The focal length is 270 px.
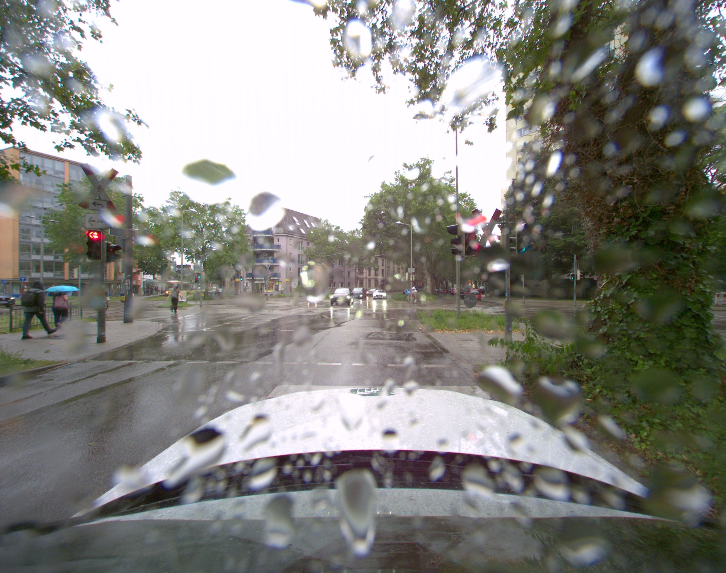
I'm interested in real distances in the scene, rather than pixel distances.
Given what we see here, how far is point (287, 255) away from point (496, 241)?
166 ft

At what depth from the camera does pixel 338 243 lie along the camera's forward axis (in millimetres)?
55843

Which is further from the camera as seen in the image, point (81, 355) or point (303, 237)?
point (303, 237)

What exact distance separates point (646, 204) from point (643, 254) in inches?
173

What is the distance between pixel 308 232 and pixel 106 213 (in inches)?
1945

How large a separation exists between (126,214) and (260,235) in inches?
1863

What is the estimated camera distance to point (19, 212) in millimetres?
41579

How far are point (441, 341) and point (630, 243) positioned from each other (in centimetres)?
2680

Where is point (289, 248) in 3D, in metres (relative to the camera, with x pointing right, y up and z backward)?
(-15.69, 7.09, -54.24)

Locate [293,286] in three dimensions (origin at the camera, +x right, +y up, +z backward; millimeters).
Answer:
(-13853, -347, -50118)

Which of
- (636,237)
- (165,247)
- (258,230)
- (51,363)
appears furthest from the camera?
(258,230)

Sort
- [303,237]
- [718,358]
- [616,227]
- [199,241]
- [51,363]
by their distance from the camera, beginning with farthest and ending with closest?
1. [303,237]
2. [199,241]
3. [616,227]
4. [718,358]
5. [51,363]

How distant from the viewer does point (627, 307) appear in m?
21.7

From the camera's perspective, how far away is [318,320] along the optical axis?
30033mm

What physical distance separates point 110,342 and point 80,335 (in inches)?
100

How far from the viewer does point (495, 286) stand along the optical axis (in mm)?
44896

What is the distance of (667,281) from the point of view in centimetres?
3275

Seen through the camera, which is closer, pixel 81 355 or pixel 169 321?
pixel 81 355

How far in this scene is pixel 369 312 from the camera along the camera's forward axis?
1554 centimetres

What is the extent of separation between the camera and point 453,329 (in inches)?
364

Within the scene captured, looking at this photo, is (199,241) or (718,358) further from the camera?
(199,241)

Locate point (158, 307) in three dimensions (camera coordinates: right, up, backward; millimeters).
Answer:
(-17242, -1864, -22375)

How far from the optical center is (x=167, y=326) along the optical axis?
11.5 m
